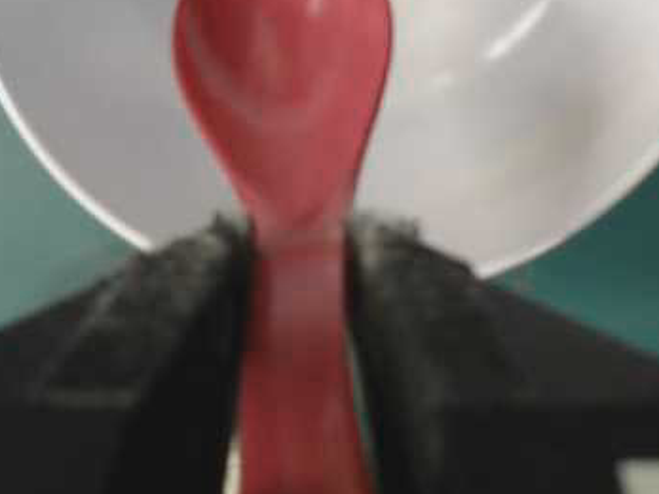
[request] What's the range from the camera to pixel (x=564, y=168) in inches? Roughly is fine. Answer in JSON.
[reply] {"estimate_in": 8}
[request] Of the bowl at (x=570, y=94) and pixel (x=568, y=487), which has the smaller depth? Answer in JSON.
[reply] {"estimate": "pixel (x=568, y=487)"}
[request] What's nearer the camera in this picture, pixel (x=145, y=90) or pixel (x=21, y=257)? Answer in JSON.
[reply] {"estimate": "pixel (x=145, y=90)"}
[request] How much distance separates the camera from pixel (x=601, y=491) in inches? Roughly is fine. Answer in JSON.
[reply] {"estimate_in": 3}
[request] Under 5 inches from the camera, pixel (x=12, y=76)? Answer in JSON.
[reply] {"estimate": false}
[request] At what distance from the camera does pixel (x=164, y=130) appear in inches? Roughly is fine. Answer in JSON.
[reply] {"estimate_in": 9}
